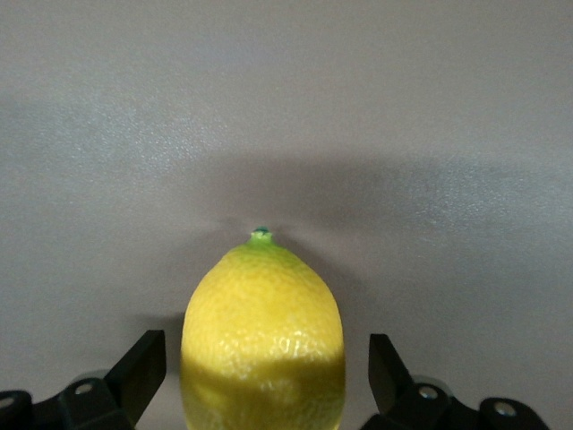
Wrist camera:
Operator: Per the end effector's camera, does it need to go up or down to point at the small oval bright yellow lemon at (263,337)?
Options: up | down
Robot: up
